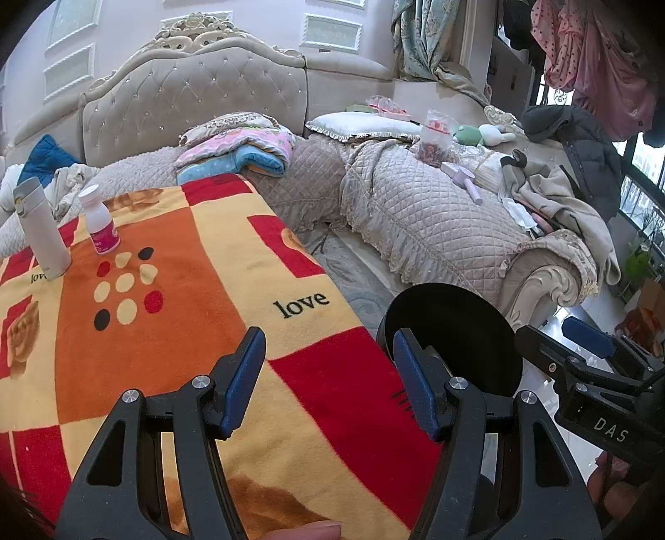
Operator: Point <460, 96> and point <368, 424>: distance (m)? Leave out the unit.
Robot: 1.740
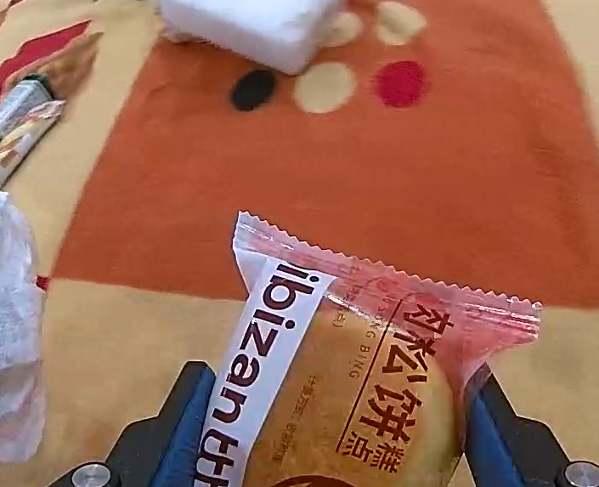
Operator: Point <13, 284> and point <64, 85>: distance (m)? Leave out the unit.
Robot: 0.237
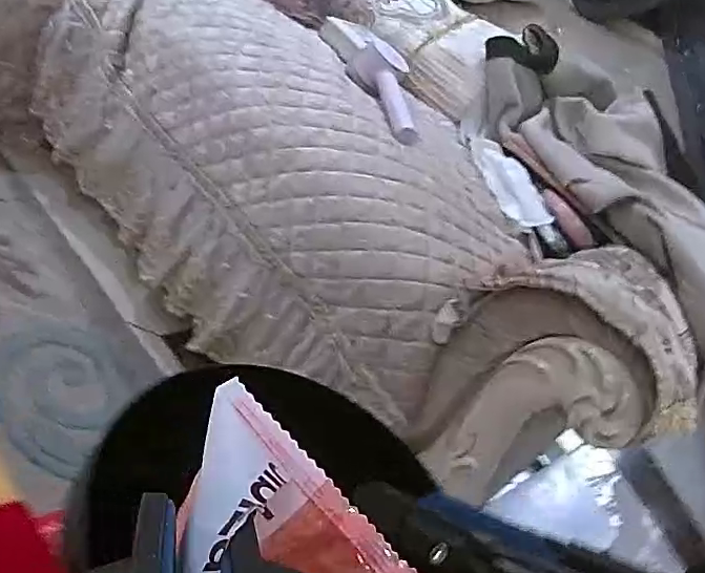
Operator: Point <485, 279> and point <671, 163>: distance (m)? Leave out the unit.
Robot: 0.580
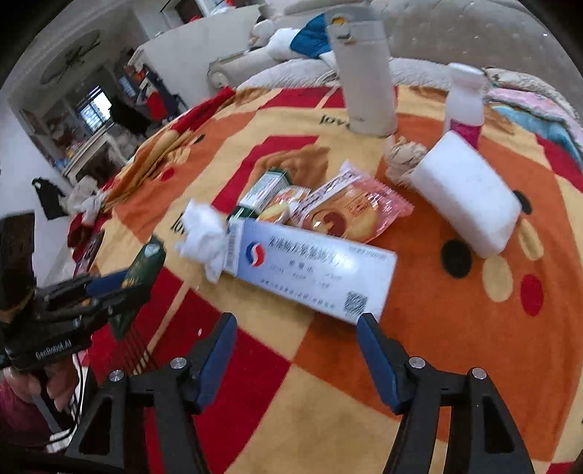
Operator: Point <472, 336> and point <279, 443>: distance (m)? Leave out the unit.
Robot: 0.144
